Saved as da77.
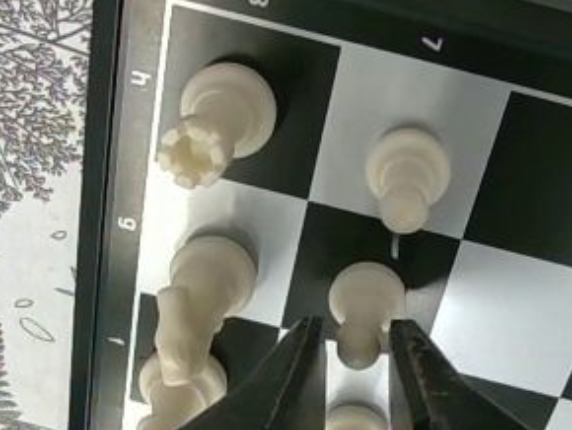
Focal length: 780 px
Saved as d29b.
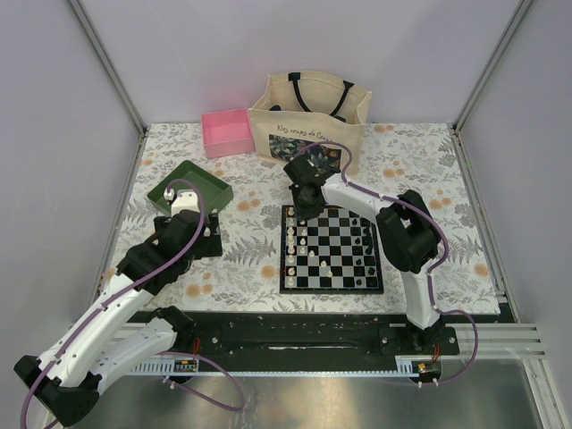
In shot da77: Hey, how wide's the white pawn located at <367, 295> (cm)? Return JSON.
{"result_cm": 1.5}
